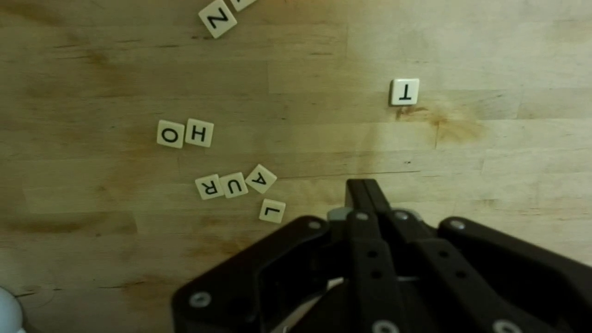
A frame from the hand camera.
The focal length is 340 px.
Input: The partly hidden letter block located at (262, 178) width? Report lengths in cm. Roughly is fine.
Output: 2 cm.
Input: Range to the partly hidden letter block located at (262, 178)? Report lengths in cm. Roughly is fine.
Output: 27 cm.
